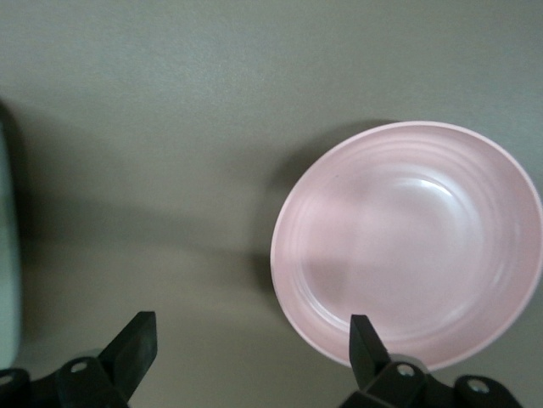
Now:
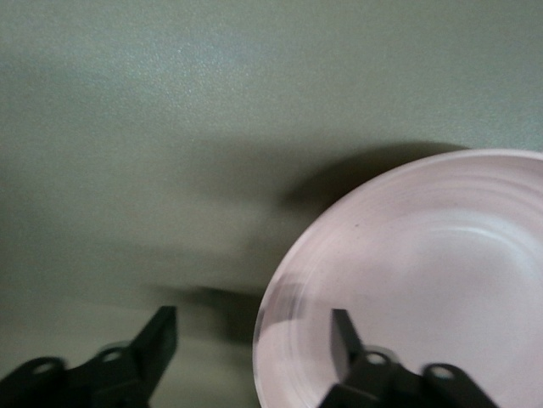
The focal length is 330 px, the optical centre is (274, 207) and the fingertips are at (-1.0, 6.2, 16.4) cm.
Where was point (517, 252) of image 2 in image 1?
[444, 192]
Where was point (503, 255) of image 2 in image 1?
[435, 195]
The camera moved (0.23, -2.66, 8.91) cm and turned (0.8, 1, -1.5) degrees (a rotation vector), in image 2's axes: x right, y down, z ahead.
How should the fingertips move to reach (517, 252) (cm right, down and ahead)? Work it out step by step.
Match in image 1: (444, 192)
Lens distortion: small
With the camera's turn undone = (444, 192) rotated by (-0.8, -1, 1.5) degrees = (437, 201)
Disparity in x = 437 − 517 = -80 px
Pixels from centre = 437 − 274 = 163 px
Depth = (focal length × move right − pixels from centre × move ahead) ÷ disparity = (330 × 0.23 − 163 × 8.91) ÷ (-80) = (75.9 − 1452.33) ÷ (-80) = -1376.43 ÷ (-80) = 17.2 cm
Right of the camera ≈ 12.9 cm
Down from the camera ≈ 2.4 cm
From the fingertips = (right, down, depth) − fingertips = (12.9, 2.4, 17.2) − (-1.0, 6.2, 16.4) = (13.9, -3.8, 0.8) cm
Is that point where the fingertips would close? no
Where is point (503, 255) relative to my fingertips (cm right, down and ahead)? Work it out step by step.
Match in image 1: (435, 195)
Lens distortion: small
With the camera's turn undone = (435, 195) rotated by (-0.8, -1, 1.5) degrees = (428, 204)
Disparity in x = 428 − 503 = -75 px
Pixels from centre = 428 − 274 = 154 px
Depth = (focal length × move right − pixels from centre × move ahead) ÷ disparity = (330 × 0.23 − 154 × 8.91) ÷ (-75) = (75.9 − 1372.14) ÷ (-75) = -1296.24 ÷ (-75) = 17.3 cm
Right of the camera ≈ 12.2 cm
Down from the camera ≈ 2.5 cm
From the fingertips = (right, down, depth) − fingertips = (12.2, 2.5, 17.3) − (-1.0, 6.2, 16.4) = (13.2, -3.7, 0.9) cm
Is that point where the fingertips would close? no
